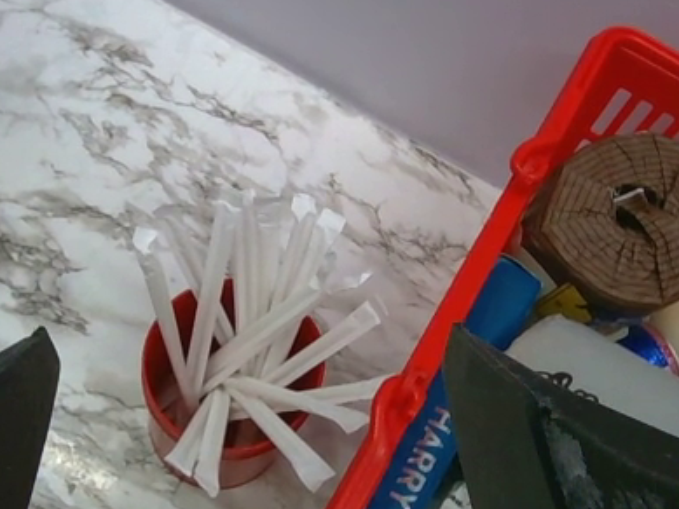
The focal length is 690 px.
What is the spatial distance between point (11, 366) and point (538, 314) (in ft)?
1.203

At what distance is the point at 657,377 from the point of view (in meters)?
0.347

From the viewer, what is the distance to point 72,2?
2.197 feet

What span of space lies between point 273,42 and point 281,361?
14.76 inches

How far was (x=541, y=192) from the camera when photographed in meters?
0.426

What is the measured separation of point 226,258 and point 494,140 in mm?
344

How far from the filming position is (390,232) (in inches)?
24.97

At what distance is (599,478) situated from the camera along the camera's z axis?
0.274 feet

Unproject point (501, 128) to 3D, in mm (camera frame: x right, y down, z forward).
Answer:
(143, -113, 628)

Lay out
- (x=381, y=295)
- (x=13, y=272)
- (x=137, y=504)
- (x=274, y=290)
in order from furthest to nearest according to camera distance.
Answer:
(x=381, y=295)
(x=13, y=272)
(x=137, y=504)
(x=274, y=290)

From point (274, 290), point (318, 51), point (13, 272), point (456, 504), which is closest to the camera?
point (456, 504)

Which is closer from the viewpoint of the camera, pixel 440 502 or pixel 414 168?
pixel 440 502

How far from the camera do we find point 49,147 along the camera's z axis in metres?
0.593

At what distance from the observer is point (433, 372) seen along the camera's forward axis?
32.6 centimetres

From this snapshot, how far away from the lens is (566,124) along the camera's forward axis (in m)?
0.403

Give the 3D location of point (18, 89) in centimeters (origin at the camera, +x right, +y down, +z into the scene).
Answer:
(-29.8, -15.4, 61.1)

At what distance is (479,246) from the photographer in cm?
36.6

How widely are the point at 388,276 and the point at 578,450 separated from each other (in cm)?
52.4

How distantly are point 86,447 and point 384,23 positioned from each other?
424 mm

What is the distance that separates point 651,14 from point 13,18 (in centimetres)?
55.9

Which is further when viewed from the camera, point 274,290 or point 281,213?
point 274,290

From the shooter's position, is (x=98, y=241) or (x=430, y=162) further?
(x=430, y=162)

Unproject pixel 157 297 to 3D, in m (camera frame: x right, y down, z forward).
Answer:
(-0.101, 0.024, 0.372)
